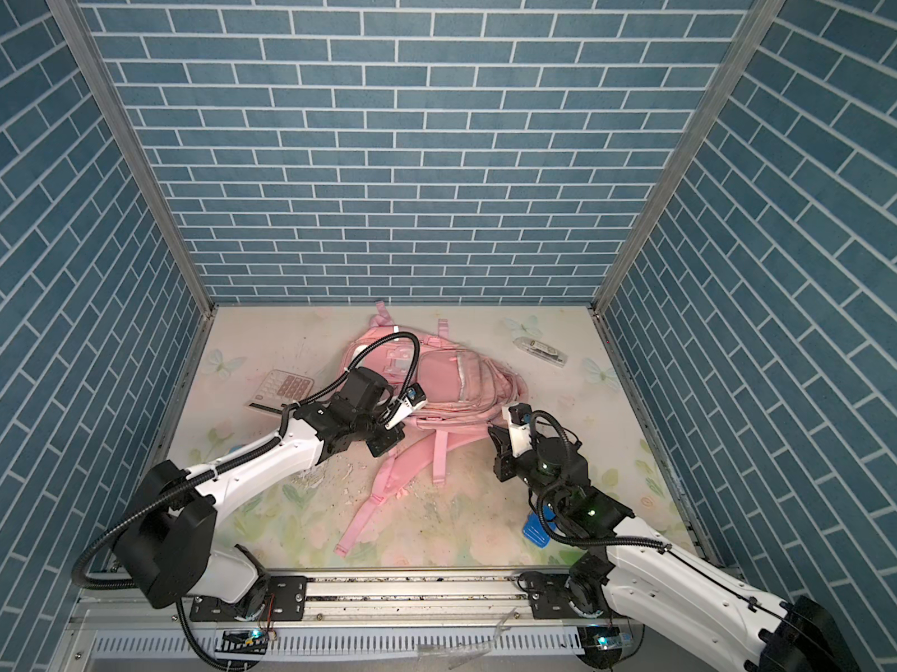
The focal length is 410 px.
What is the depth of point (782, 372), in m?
0.693
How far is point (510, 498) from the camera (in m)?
0.877
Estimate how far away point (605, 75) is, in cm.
80.6
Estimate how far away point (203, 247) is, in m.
1.113
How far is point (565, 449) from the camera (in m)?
0.573
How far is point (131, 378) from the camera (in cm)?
90.5
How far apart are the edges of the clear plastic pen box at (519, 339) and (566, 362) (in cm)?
13.6
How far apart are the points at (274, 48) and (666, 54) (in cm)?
73.5
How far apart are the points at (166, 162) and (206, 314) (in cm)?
46.7
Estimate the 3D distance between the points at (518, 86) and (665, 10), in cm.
25.9
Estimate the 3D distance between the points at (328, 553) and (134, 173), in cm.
91.1
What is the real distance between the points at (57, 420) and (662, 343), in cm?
127.1
